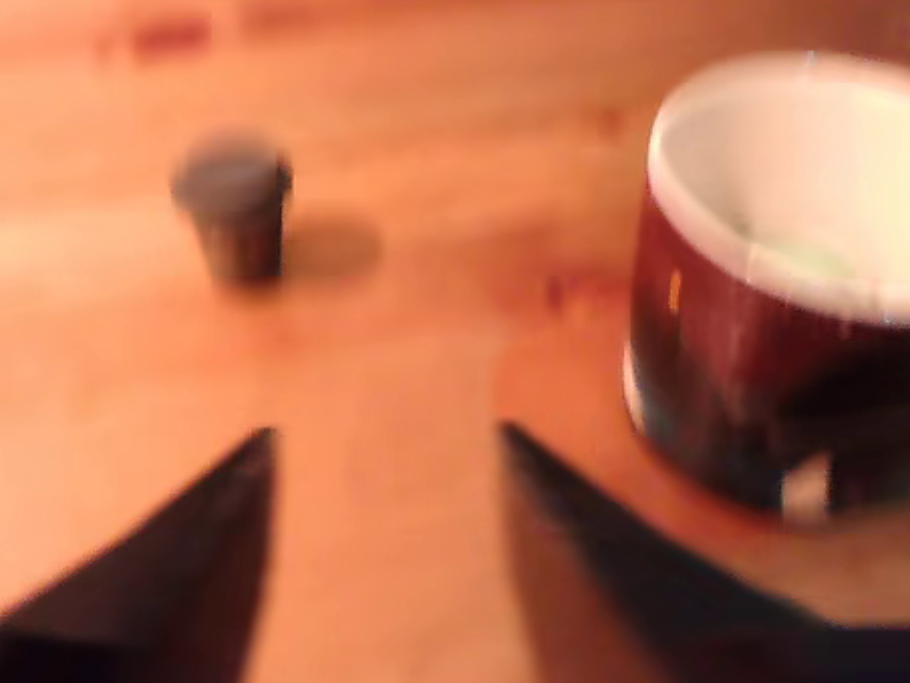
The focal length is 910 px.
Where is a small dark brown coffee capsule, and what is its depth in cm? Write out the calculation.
Pixel: (232, 208)
Opposite edges: (231, 135), (231, 287)
Size in the image = 287 - 135 = 152 px
Actual size ~ 4.7 cm
Distance from the camera = focal length * actual size / size in the image = 910 * 4.7 / 152 = 28.1 cm
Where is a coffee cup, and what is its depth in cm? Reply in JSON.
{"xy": [814, 305], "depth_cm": 17.1}
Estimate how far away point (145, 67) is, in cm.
39.0
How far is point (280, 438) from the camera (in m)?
0.246
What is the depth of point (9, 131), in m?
0.358
